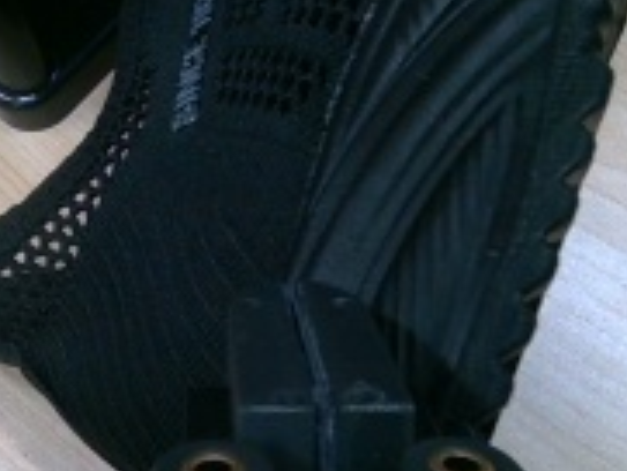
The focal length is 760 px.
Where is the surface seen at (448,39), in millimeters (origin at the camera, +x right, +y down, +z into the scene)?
(16, -23, 93)

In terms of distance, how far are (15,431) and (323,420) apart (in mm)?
134

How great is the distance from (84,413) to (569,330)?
0.120 m

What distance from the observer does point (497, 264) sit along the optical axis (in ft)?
0.295

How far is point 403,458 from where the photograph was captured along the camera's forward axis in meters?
0.072

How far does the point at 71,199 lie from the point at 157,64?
0.035 meters

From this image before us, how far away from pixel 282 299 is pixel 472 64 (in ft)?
0.120

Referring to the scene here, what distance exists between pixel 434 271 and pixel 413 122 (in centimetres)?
1.8

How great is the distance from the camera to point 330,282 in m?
0.098

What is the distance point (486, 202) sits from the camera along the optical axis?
9.1 cm

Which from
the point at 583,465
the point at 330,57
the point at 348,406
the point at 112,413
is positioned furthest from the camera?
the point at 583,465

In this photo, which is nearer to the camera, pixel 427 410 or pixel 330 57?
pixel 427 410

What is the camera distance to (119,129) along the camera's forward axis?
162 millimetres

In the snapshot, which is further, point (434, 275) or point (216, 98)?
point (216, 98)

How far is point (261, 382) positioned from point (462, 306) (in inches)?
1.06

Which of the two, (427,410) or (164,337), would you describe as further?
(164,337)

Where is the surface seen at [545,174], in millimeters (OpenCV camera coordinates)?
(26, -7, 89)

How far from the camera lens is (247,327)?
0.296 ft

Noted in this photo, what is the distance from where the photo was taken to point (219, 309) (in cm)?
11.9

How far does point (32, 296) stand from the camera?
15.8 centimetres

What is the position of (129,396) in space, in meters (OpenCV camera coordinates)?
(-0.033, 0.029, 0.131)

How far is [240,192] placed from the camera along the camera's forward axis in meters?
0.125

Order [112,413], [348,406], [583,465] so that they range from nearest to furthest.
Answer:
[348,406]
[112,413]
[583,465]
